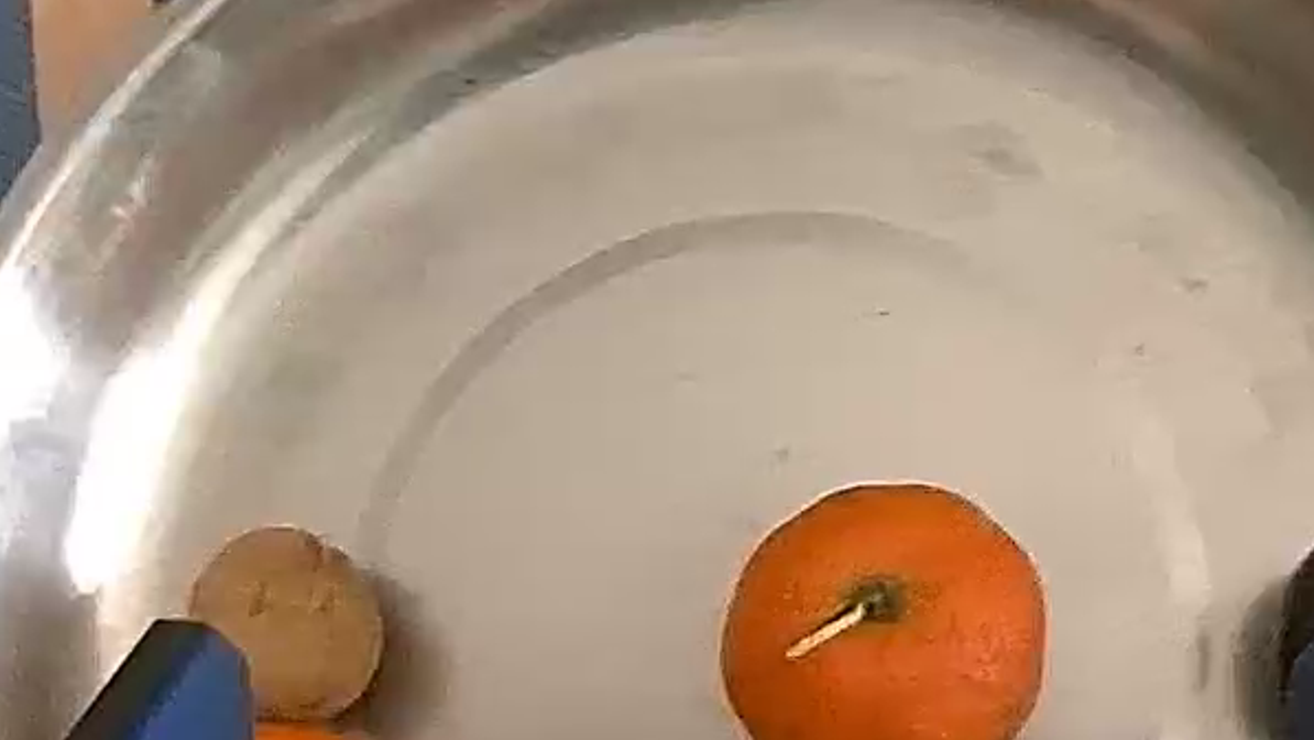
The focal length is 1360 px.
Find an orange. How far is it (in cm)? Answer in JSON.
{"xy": [881, 653], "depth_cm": 13.3}
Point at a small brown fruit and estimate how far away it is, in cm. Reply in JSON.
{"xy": [307, 622], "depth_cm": 15.1}
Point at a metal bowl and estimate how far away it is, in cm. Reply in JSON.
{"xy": [674, 155], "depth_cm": 19.2}
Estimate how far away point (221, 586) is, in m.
0.153
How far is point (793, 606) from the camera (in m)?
0.137
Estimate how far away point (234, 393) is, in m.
0.182
